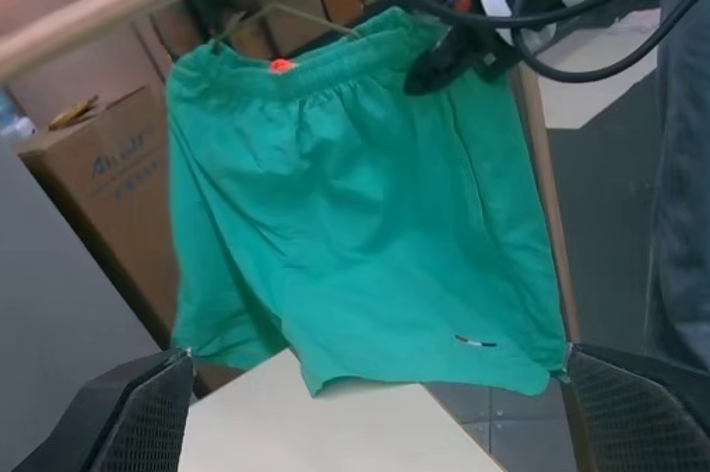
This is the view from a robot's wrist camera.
Prompt: Hey, how wide's the shorts at (352,215)?
Response: around 12.9 inches

Prompt: The orange tag at (278,64) — depth?
Response: around 18.7 inches

